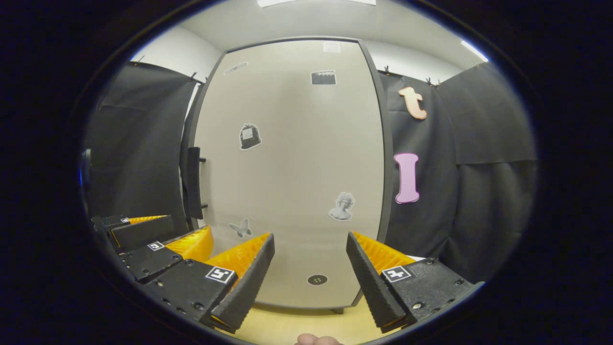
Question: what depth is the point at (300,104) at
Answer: 25.5 centimeters.

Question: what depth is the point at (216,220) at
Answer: 27.6 centimeters.

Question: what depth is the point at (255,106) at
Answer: 26.4 centimeters.

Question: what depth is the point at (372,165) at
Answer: 24.4 centimeters.

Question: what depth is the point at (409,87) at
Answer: 67.9 centimeters.

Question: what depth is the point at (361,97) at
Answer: 24.2 centimeters.

